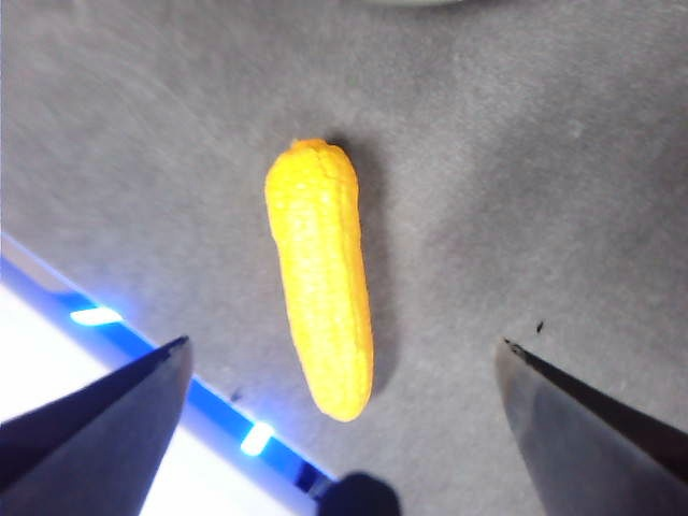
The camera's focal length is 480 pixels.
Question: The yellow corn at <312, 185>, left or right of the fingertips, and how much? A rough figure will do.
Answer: Left: 2 cm.

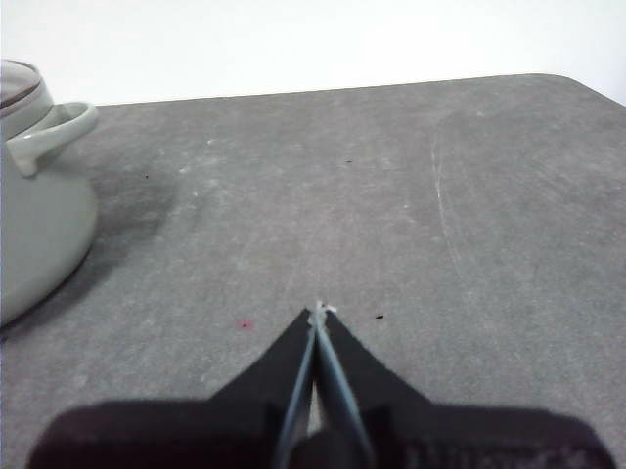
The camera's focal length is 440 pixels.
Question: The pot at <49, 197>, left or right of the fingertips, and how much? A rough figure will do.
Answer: Left: 18 cm.

